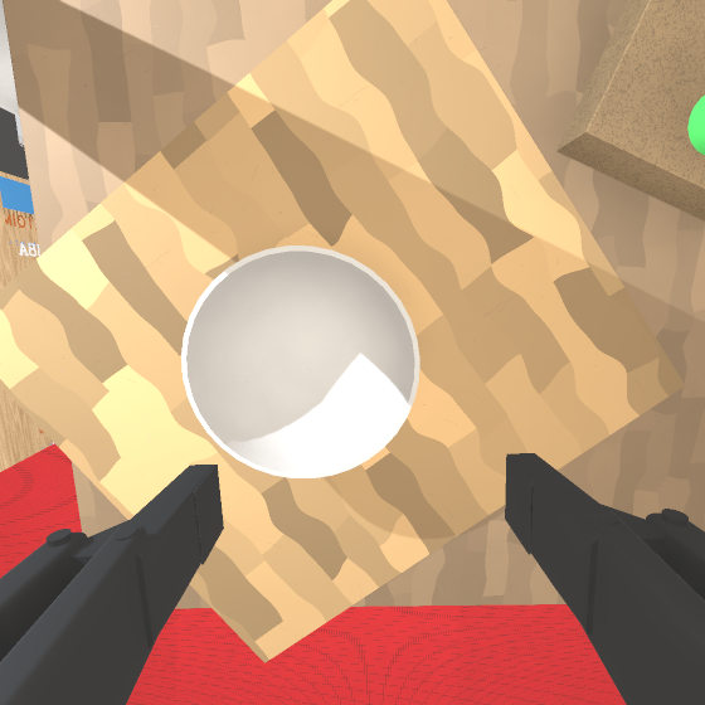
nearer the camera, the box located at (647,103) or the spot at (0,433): the box located at (647,103)
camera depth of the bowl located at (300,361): 272 millimeters
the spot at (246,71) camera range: 243 millimeters
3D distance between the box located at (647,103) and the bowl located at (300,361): 263 millimeters
